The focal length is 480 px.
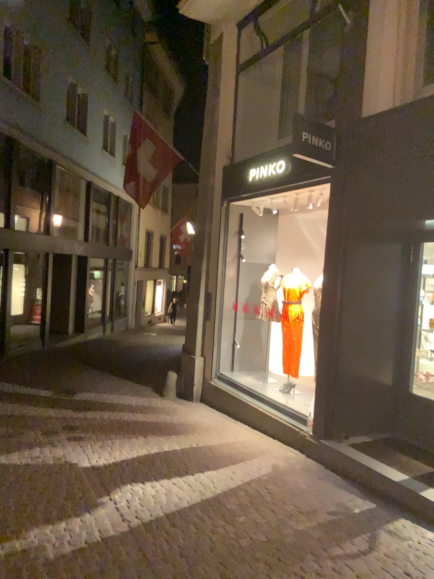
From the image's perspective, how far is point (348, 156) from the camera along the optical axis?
494cm

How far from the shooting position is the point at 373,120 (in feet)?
15.3

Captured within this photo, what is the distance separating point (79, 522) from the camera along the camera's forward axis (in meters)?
3.61

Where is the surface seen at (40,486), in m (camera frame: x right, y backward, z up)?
(-1.54, -4.23, -1.78)

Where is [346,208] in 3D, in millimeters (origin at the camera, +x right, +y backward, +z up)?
(1335, -4969, 772)

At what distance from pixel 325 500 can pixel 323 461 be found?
86 cm

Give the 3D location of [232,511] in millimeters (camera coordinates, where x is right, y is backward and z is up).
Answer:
(133, -3852, -1817)

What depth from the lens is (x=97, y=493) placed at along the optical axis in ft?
13.6

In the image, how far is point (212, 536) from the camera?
345 cm

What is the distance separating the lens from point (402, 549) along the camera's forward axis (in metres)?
3.30

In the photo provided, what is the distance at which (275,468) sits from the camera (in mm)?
4773

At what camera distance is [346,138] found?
498 centimetres

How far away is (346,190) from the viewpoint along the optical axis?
4961 millimetres

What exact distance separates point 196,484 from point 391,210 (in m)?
3.07
